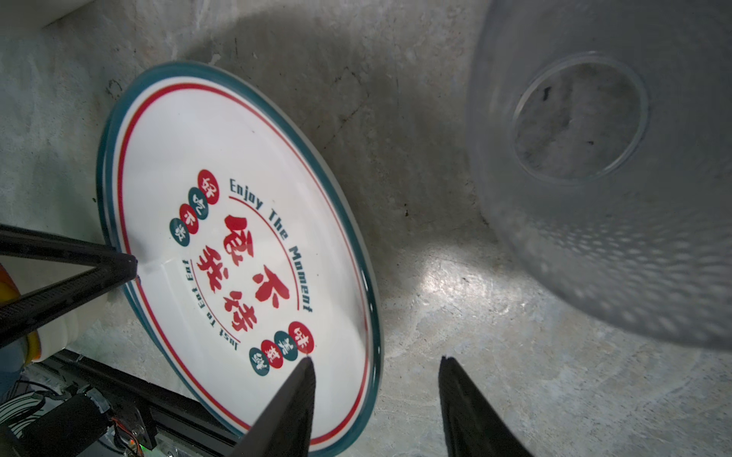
Question: please estimate depth for the surface at x=426, y=329
Answer: 0.150 m

Question: Less than 0.22 m from the camera: is that where the surface at x=362, y=271 is? Yes or no?
Answer: yes

Question: Is the camera closer to the surface at x=307, y=411 than to the surface at x=435, y=65? Yes or no?
Answer: yes

Question: What's the depth of the surface at x=591, y=44 in this frame?
Answer: 0.094 m

Question: how far is it the surface at x=426, y=329 to the surface at x=362, y=271
Answer: 0.070 m

Question: Report the depth value at the surface at x=590, y=133.
Answer: 0.100 m

Question: Judge whether the surface at x=604, y=51 lies more than 0.037 m away from the camera. Yes or no?
Answer: yes

